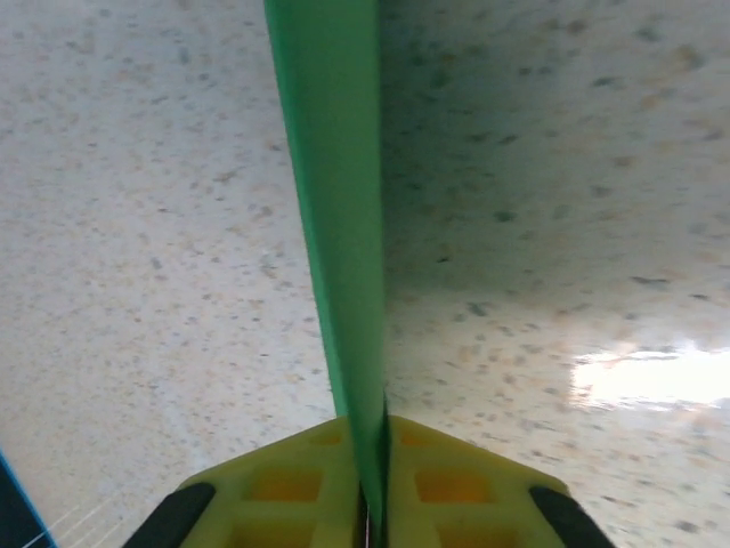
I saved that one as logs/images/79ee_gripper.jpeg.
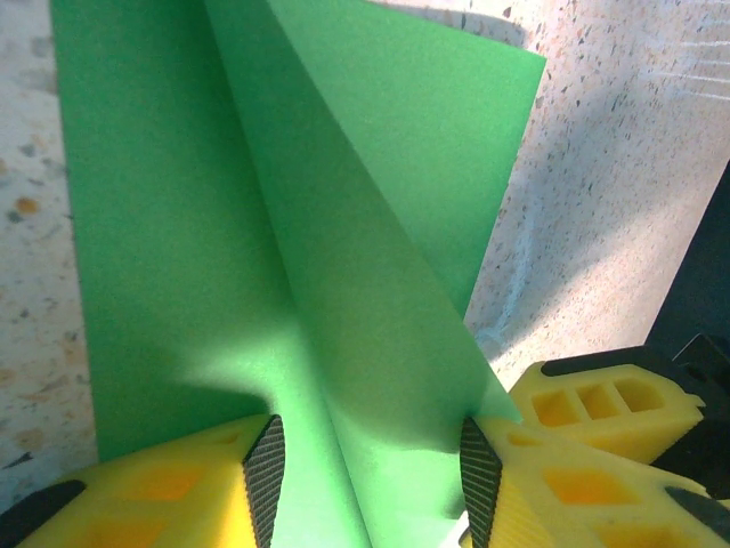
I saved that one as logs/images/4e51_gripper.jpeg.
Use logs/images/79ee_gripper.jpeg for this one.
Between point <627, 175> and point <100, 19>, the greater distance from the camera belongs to point <100, 19>.
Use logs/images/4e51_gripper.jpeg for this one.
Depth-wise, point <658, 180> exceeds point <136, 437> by 190 mm.
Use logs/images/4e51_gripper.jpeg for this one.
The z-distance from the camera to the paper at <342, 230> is 74 mm.
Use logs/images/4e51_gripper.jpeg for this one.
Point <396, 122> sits 86 mm from the camera.
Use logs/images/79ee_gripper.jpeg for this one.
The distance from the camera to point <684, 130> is 83 mm.
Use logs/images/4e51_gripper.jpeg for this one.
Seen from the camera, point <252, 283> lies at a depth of 77 mm.
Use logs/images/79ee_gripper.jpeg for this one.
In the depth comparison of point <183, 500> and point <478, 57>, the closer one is point <183, 500>.
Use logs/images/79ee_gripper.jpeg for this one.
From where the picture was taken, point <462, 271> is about 117 mm away.
